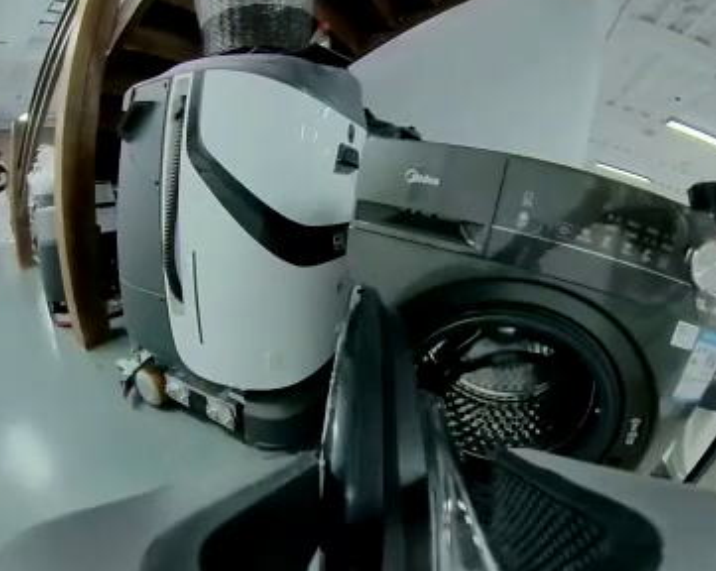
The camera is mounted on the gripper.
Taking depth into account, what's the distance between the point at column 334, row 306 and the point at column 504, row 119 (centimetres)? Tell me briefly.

Looks like 153.2 centimetres.

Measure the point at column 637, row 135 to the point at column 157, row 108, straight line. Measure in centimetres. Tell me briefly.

Roughly 561.4 centimetres in a straight line.

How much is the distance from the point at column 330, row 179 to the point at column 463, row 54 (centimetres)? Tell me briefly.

Around 148.4 centimetres, point to point.

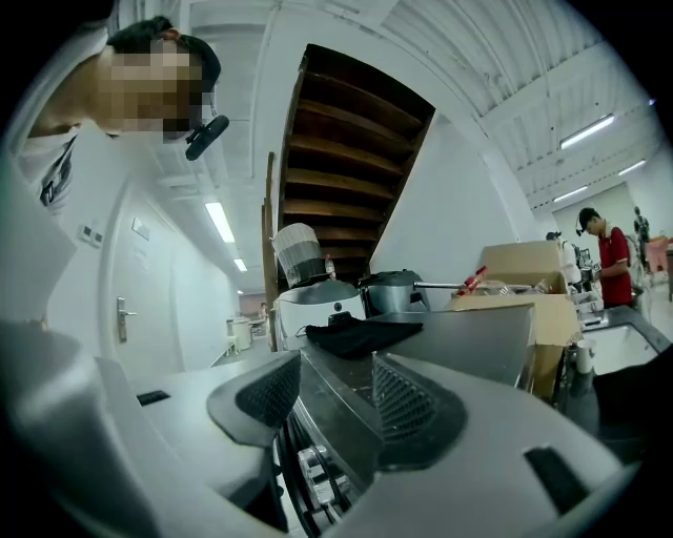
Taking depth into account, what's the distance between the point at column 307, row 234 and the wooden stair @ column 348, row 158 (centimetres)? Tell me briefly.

Looks like 77.3 centimetres.

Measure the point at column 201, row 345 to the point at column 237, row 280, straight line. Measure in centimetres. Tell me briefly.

Roughly 287.8 centimetres in a straight line.

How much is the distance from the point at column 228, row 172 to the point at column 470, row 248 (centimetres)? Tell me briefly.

Around 244.3 centimetres, point to point.

